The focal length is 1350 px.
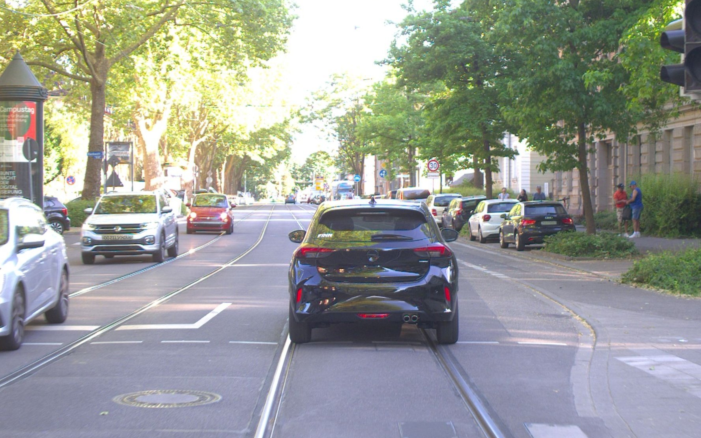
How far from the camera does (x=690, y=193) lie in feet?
134

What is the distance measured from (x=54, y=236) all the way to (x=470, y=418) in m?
6.19

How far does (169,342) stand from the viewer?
13279mm

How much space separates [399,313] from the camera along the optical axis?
12.6m

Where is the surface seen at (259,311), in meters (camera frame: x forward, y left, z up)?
(16.73, 1.12, -1.13)

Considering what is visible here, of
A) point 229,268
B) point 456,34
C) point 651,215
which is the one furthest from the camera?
point 456,34

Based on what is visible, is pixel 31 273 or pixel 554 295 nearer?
pixel 31 273

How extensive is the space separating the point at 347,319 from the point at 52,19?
52033 mm

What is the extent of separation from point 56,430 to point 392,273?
4811 mm

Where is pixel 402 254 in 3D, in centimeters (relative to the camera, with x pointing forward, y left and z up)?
(1266, -49, -33)

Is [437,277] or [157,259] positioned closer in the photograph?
[437,277]

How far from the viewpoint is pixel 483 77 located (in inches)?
1999

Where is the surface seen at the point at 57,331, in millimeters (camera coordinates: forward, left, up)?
(14395, 3128, -1189)

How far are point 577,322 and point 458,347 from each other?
357 centimetres

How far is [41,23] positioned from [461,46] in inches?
924

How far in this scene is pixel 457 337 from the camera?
12954mm

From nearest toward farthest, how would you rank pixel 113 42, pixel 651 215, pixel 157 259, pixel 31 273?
1. pixel 31 273
2. pixel 157 259
3. pixel 651 215
4. pixel 113 42

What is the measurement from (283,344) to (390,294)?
4.34ft

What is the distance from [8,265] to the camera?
1278cm

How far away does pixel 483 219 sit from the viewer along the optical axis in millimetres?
47270

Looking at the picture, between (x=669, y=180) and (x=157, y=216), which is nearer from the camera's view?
(x=157, y=216)

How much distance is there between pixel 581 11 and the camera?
109 feet

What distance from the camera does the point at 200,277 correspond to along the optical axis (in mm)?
23193
